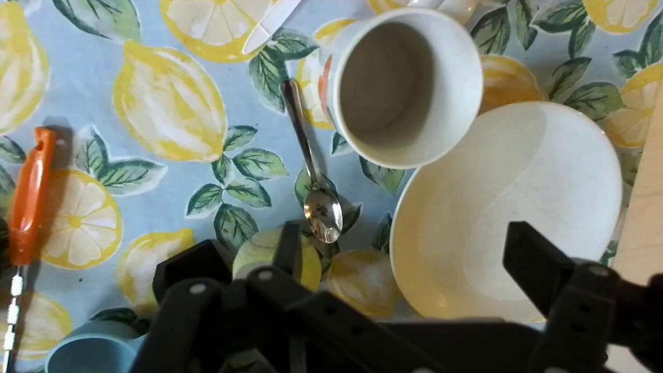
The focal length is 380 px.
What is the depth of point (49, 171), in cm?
26.1
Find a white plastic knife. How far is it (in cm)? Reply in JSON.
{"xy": [259, 39], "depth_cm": 26.3}
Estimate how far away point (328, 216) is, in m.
0.299
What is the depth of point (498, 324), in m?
0.096
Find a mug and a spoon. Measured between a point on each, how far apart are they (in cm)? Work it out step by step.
Mug: pixel (401, 81), depth ≈ 28.0 cm
Spoon: pixel (323, 214), depth ≈ 29.9 cm
Difference in the image plane ≈ 11.5 cm
Depth difference = 29.9 − 28.0 = 1.9 cm
Total distance = √(difference in the image plane² + depth difference²) = √(11.5² + 1.9²) = 11.7 cm
